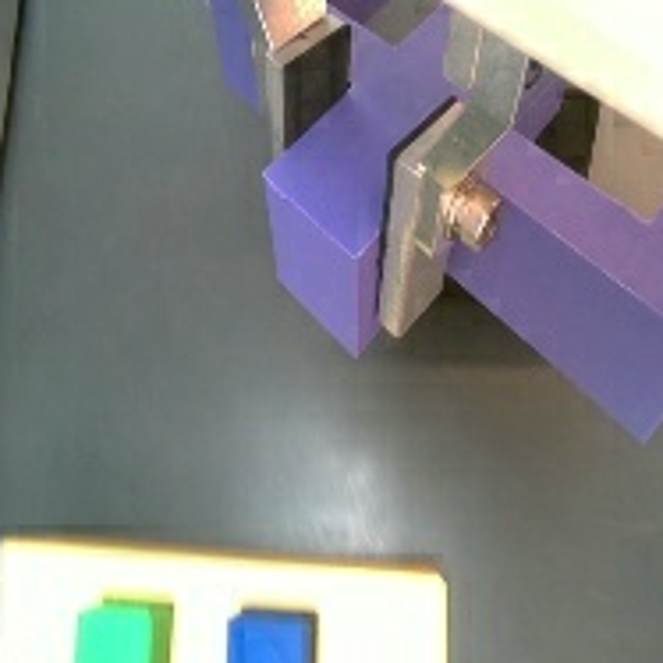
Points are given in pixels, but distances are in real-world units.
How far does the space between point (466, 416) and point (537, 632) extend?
0.316 ft

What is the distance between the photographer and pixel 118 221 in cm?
37.6

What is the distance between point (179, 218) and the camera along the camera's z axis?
1.218 ft

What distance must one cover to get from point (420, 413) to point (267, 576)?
116 millimetres

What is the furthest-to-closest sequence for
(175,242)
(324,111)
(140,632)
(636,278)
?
(175,242) → (140,632) → (324,111) → (636,278)

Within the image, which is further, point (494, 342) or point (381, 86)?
point (494, 342)

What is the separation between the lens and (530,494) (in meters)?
0.315

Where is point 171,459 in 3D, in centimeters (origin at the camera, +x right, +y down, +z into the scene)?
(-9.9, 6.0, 34.1)

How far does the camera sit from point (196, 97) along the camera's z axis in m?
0.387

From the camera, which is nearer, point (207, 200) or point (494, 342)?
point (494, 342)

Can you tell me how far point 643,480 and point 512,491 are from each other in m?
0.072

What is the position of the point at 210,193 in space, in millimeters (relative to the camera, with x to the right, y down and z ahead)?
(-81, -69, 372)

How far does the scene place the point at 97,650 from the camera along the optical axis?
0.804ft

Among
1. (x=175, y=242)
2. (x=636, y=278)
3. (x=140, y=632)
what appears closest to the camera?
(x=636, y=278)

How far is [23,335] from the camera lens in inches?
14.52

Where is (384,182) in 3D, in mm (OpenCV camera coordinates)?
(14, -29, 147)

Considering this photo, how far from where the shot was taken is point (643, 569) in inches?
11.84

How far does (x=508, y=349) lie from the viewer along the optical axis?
0.331m

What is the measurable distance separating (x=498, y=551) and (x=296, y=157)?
0.754 feet

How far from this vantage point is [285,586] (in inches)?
10.57

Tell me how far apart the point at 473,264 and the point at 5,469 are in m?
0.328

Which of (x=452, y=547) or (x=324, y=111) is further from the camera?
(x=452, y=547)

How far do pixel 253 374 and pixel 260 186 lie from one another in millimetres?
95
